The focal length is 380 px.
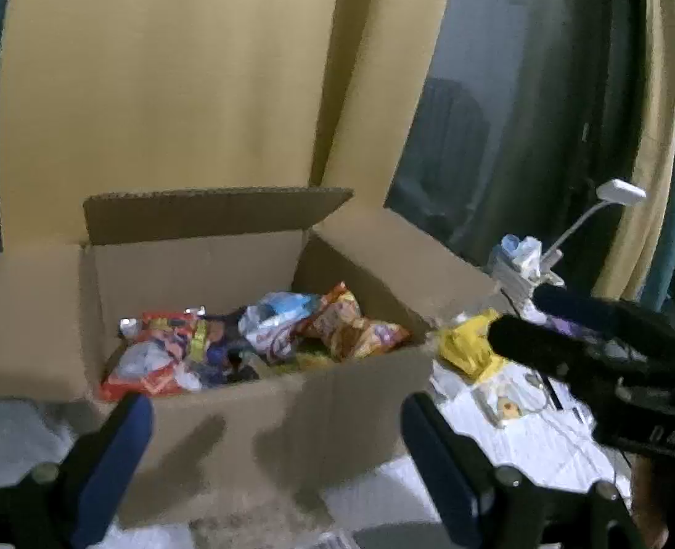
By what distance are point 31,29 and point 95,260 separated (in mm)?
245

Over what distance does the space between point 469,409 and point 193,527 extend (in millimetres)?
335

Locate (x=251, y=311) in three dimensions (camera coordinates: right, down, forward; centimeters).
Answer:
(-9.5, 4.1, 40.7)

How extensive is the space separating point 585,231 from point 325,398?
1076 mm

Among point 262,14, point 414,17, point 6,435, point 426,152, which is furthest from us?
point 426,152

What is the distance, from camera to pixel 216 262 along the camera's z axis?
42.1cm

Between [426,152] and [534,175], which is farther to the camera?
[534,175]

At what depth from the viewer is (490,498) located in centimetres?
6.8

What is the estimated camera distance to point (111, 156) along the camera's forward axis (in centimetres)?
29.1

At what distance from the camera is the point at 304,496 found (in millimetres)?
261

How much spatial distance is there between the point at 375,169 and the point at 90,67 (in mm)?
331

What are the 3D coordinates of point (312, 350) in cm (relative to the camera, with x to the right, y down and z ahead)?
(-2.6, 7.8, 38.9)

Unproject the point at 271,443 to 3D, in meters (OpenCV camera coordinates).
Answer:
(-0.041, 0.111, 0.229)

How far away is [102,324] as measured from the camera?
13.66 inches

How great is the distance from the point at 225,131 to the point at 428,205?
2.018ft

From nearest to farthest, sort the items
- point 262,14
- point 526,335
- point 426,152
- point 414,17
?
1. point 526,335
2. point 262,14
3. point 414,17
4. point 426,152

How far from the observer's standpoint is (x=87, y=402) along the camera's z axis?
6.44 inches

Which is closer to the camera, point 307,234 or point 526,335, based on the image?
point 526,335

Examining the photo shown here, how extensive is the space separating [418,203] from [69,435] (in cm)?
79.9

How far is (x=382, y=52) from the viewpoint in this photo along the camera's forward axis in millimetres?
350

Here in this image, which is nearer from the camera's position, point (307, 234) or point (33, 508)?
point (33, 508)

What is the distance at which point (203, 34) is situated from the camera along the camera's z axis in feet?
0.914

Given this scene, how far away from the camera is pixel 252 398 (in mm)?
212
